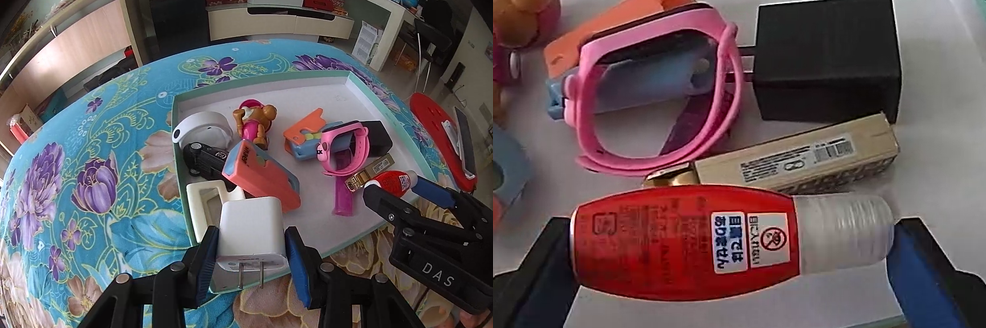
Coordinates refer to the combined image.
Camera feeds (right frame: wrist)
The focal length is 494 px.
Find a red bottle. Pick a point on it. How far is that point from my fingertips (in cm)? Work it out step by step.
Where the fingertips would meet: pixel (735, 232), depth ≈ 12.9 cm
Red bottle: pixel (701, 242), depth ≈ 10.4 cm
Forward = object depth − fingertip depth = 10.4 − 12.9 = -2.5 cm
Right of the fingertips ≈ -0.8 cm
Down from the fingertips ≈ -0.5 cm
Straight-line distance = √(forward² + right² + down²) = √((-2.5)² + (-0.8)² + (-0.5)²) = 2.7 cm
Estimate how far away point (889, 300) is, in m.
0.14
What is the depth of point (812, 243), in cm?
10.5
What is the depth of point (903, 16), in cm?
20.5
